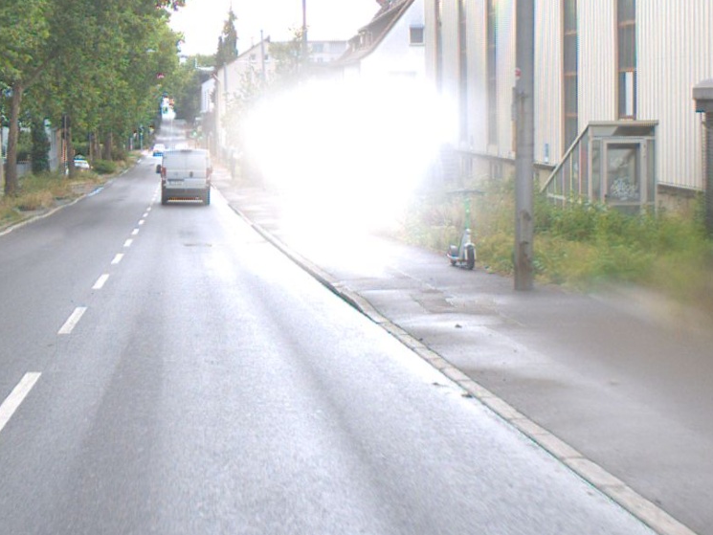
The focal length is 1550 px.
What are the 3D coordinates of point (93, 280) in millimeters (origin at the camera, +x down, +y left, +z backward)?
(193, 3833, -22316)

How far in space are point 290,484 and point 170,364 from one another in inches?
196

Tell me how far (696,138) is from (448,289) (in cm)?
1812

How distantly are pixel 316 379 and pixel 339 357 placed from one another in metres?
1.46

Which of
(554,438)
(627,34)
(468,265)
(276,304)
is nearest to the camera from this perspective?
(554,438)

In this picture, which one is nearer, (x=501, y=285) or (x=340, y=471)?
(x=340, y=471)

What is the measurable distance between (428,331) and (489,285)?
15.6ft

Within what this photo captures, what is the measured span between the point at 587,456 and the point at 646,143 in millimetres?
26067

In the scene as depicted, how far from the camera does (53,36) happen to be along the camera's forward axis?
5605 centimetres

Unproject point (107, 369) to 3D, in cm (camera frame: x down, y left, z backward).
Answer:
(79, 201, -1240)

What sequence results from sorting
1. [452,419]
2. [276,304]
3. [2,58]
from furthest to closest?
1. [2,58]
2. [276,304]
3. [452,419]

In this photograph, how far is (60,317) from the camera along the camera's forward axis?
1675 cm

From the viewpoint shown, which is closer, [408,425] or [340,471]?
[340,471]

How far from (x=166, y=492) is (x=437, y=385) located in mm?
4429

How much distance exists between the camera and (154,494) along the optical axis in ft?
24.9

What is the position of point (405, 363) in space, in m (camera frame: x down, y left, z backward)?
(0.76, -0.41, -13.16)

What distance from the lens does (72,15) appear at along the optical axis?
60.7 meters

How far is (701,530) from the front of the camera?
22.6 ft

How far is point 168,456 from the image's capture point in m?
8.65

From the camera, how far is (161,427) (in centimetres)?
957

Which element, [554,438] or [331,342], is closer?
[554,438]

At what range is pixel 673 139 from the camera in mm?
37626

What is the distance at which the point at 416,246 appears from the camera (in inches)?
1163
